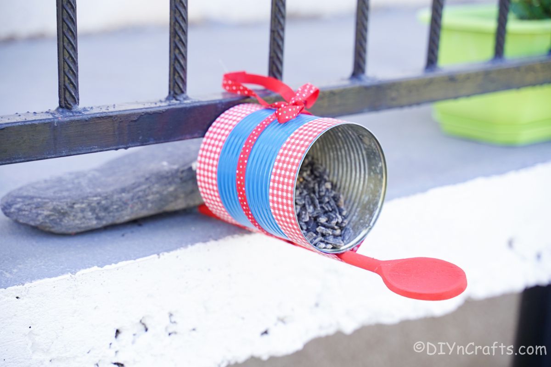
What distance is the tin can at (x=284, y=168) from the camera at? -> 703 millimetres
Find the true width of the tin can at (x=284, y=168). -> 96 millimetres
